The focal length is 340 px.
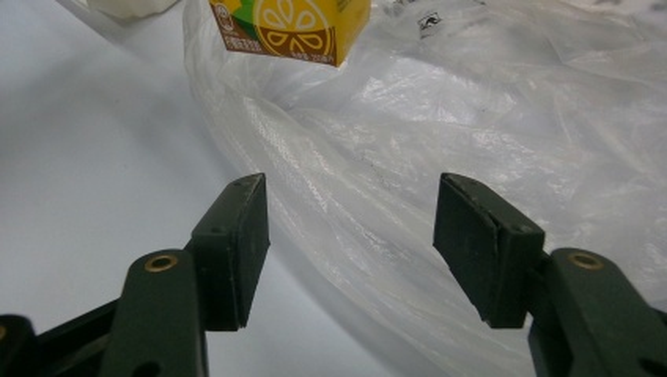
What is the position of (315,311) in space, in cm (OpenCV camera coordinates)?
(-0.8, 5.6, 15.3)

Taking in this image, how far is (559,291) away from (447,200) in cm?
3.6

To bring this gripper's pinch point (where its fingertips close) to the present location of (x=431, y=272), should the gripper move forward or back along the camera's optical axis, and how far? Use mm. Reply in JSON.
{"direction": "forward", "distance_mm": 37}

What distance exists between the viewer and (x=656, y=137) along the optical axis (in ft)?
0.499

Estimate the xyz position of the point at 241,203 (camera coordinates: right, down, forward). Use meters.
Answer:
(-0.022, 0.004, 0.081)

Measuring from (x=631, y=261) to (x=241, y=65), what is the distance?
253 millimetres

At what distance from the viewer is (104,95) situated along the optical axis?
0.282m

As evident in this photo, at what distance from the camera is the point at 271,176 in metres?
0.197

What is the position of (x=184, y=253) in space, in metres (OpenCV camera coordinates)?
(-0.030, 0.013, 0.069)

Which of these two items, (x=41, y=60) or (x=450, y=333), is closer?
(x=450, y=333)

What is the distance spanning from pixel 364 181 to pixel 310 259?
0.161 ft

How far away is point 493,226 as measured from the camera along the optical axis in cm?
7.2

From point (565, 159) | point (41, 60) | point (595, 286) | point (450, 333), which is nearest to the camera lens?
point (595, 286)

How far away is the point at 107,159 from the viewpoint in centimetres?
24.1

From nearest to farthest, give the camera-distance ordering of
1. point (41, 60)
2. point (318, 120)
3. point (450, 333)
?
point (450, 333)
point (318, 120)
point (41, 60)

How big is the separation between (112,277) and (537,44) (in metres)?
0.268

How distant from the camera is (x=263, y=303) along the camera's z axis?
16.1cm

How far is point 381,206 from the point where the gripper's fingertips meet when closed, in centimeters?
6.1

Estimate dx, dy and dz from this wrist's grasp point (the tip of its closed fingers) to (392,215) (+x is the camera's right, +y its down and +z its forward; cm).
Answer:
(2.0, 0.7, 5.5)

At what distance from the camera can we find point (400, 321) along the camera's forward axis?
0.143m

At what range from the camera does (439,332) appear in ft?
0.451

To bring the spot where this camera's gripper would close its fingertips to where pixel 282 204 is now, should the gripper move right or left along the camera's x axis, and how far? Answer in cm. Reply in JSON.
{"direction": "left", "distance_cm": 3.6}

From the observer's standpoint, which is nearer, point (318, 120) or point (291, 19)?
point (291, 19)

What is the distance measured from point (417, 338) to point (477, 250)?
0.251ft

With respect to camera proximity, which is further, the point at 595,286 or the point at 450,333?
the point at 450,333

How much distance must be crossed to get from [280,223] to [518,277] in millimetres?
128

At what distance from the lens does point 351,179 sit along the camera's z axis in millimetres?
183
